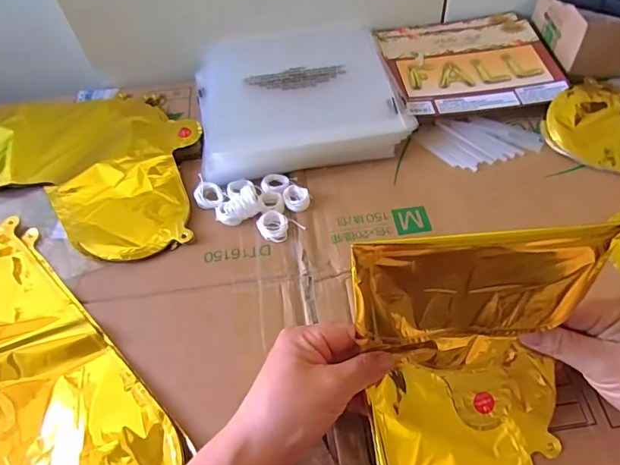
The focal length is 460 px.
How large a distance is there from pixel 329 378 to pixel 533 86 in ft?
1.429

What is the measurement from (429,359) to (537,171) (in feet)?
0.866

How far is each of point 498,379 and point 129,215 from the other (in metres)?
0.378

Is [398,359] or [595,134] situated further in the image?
[595,134]

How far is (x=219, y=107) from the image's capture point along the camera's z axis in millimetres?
550

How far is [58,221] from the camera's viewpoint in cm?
48.9

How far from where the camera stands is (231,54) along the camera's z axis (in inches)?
24.58

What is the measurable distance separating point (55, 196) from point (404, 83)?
413 millimetres

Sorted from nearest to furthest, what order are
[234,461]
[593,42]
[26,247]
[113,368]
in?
[234,461] → [113,368] → [26,247] → [593,42]

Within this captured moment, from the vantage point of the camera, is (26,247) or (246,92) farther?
(246,92)

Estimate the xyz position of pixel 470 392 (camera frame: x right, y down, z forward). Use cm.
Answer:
(11.8, 11.7, 32.4)

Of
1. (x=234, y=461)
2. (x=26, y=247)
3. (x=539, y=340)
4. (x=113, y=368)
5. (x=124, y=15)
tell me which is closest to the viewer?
(x=234, y=461)

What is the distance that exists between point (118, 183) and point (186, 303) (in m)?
0.176

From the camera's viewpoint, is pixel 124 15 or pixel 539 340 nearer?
pixel 539 340

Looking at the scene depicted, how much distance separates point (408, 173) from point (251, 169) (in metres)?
0.166

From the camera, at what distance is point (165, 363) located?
379 mm

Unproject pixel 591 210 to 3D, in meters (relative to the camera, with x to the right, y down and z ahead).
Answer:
(0.276, -0.021, 0.447)

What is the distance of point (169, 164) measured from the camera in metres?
0.514

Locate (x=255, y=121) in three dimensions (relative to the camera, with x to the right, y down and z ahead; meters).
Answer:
(-0.061, -0.122, 0.530)

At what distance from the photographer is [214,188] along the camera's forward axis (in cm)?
48.8

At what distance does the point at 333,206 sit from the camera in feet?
1.551

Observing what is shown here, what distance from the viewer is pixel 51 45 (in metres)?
0.808

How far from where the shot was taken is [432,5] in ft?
2.308
